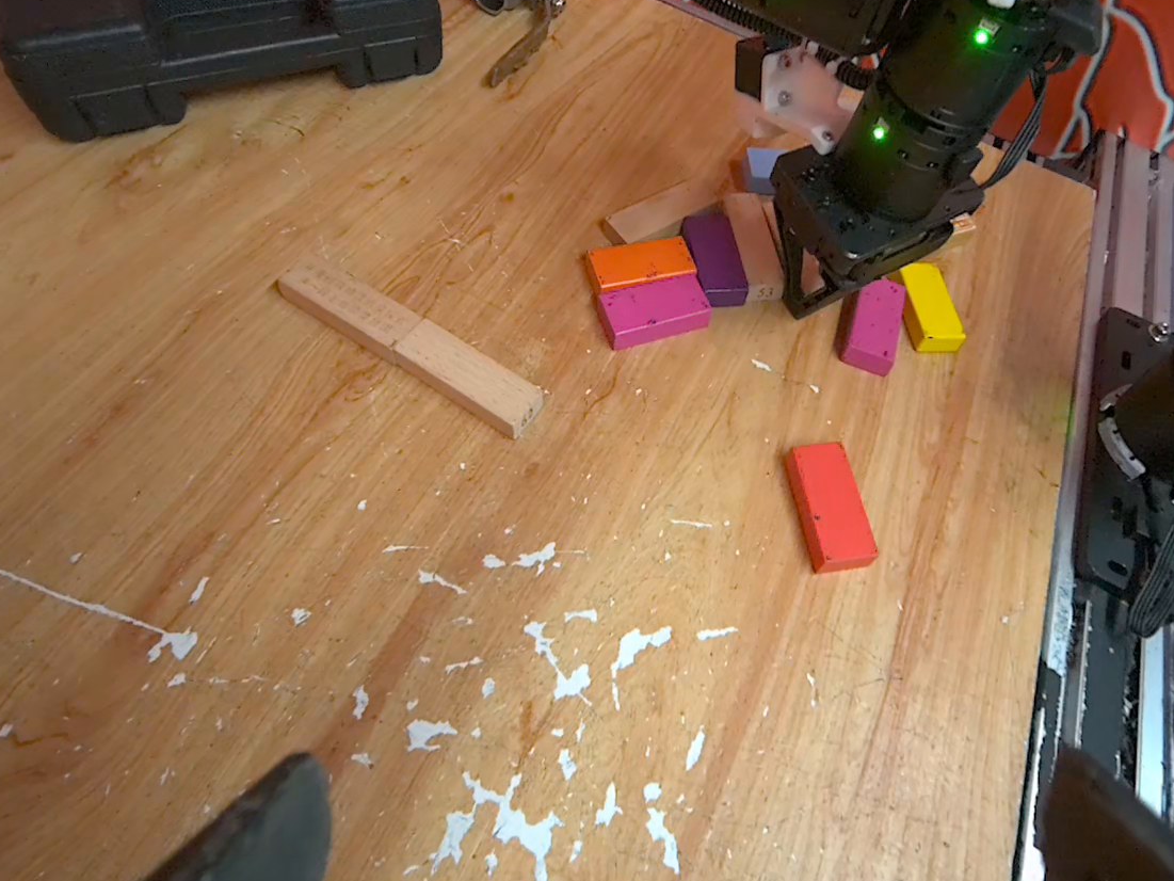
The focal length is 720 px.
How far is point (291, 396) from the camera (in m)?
0.358
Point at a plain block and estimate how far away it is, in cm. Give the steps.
Pixel: (819, 470)
Opposite edges: (815, 445), (847, 569)
Size in the image = √((847 − 815)² + (569 − 445)²) = 128 px
Actual size ≈ 6.2 cm
Depth = focal length × actual size ÷ size in the image = 720 × 6.2 ÷ 128 = 34.9 cm
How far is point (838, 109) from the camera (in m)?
0.381
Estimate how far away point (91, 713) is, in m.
0.273
